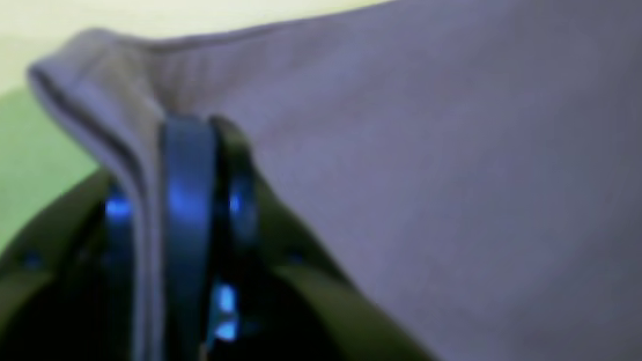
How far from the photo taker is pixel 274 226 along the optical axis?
96mm

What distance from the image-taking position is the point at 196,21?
138 mm

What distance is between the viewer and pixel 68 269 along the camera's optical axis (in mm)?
82

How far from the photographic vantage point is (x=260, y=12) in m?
0.15

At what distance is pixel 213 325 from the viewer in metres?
0.10

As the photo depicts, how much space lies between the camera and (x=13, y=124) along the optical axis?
0.11 m

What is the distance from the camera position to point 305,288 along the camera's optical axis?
0.272ft

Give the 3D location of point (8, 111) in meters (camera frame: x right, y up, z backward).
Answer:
(-0.058, 0.013, -0.109)

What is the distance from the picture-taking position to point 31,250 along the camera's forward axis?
0.09 metres

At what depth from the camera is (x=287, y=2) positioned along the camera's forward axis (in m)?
0.15
